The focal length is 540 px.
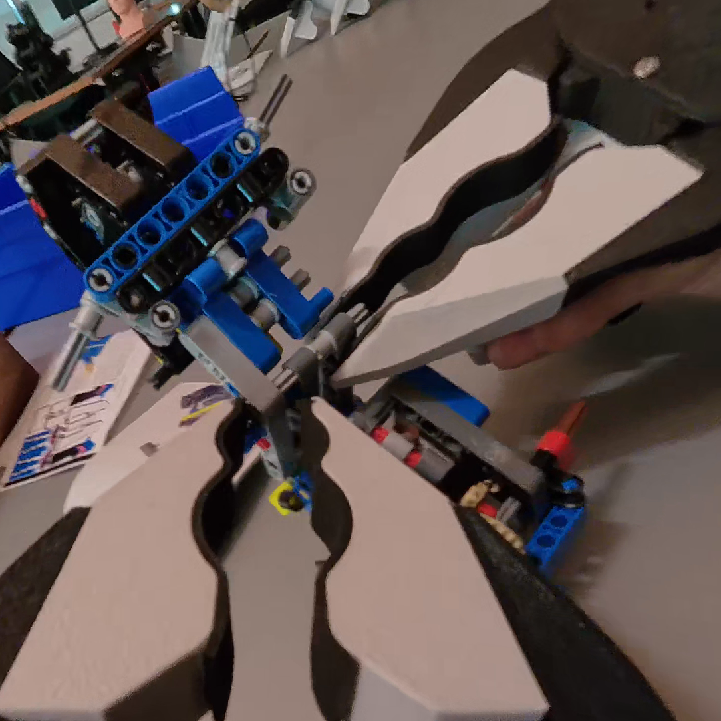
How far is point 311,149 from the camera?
24.10 inches

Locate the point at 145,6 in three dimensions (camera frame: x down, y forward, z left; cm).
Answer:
(-245.5, 413.4, 157.9)

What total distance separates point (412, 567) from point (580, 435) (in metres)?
0.163

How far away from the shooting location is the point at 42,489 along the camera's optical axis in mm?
301

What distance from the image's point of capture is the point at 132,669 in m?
0.058

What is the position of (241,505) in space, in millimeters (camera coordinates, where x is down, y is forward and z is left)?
(71, 246, 59)

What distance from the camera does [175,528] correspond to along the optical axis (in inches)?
3.28

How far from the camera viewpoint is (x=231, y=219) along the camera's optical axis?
0.458ft

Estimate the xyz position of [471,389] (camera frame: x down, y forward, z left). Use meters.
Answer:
(0.016, 0.264, -0.049)

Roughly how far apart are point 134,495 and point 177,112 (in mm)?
593

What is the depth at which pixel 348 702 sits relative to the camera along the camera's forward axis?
0.065 m

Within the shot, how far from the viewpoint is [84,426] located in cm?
33.4

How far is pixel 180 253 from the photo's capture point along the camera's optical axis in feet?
0.437

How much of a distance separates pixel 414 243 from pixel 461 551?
4.11 inches

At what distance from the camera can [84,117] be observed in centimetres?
320.3
